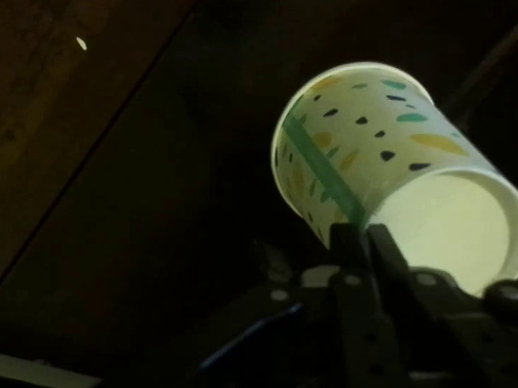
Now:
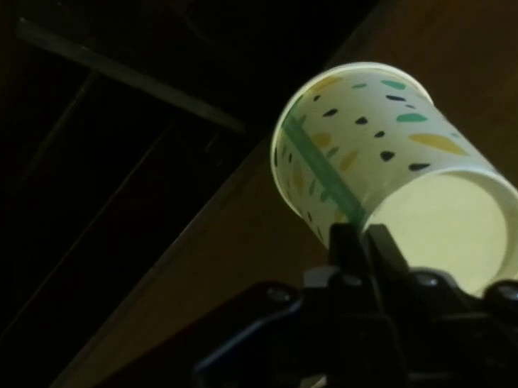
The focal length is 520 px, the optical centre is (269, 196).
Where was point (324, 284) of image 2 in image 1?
on the gripper
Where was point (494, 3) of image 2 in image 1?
out of view
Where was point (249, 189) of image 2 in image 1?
out of view
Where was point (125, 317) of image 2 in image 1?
out of view
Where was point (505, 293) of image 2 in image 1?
on the gripper
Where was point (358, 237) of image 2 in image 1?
on the gripper
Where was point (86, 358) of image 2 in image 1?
out of view
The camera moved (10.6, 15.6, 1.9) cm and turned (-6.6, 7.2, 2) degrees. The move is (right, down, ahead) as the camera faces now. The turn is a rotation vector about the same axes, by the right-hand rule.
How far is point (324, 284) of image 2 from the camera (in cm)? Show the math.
Same point in image 1: it moves with the camera, so can't triangulate
Estimated depth ≈ 12.7 cm
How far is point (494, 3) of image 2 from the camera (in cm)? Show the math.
Same point in image 1: out of view, so can't triangulate
Estimated depth ≈ 31.0 cm
